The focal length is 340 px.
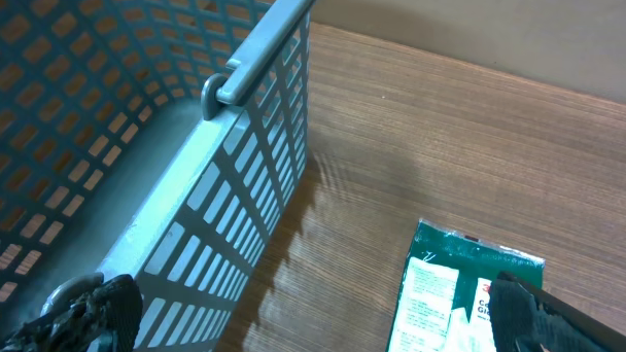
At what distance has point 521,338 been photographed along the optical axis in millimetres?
81

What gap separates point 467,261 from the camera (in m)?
0.357

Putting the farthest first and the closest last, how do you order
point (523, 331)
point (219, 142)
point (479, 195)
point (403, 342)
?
point (479, 195)
point (403, 342)
point (219, 142)
point (523, 331)

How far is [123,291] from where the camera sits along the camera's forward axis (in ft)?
0.267

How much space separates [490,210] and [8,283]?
539 millimetres

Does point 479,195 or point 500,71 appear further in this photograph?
point 500,71

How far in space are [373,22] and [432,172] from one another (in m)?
0.266

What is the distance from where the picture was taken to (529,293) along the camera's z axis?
7.9 cm

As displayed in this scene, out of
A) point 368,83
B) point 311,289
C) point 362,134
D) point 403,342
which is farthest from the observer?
point 368,83

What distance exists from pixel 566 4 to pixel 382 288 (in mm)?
393

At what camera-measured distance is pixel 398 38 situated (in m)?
0.527

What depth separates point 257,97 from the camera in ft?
0.678

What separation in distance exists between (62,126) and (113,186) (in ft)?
0.338

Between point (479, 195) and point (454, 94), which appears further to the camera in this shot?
point (454, 94)

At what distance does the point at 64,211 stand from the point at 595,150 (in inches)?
25.51

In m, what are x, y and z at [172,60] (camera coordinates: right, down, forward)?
(-0.174, -0.143, 0.413)

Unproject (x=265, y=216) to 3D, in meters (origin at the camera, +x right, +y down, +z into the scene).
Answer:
(-0.045, 0.038, 0.318)

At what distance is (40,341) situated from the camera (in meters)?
0.061

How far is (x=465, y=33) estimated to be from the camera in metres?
0.469

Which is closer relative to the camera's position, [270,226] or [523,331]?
[523,331]

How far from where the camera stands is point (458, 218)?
1.287 feet

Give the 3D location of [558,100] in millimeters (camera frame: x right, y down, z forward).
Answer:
(339, -105, 453)

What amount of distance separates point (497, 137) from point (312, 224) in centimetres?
27.0
